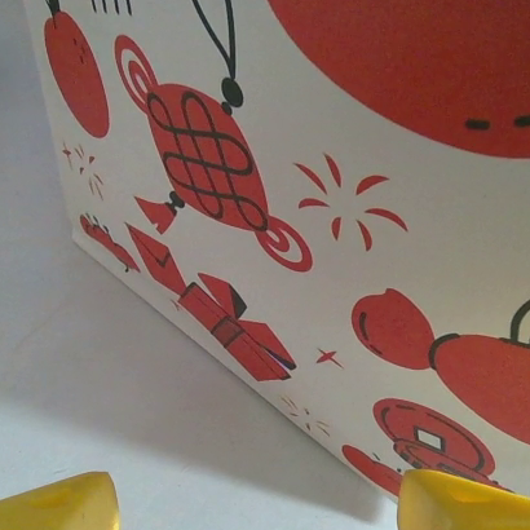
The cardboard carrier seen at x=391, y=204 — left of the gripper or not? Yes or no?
no
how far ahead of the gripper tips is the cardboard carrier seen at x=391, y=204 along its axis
roughly 30mm
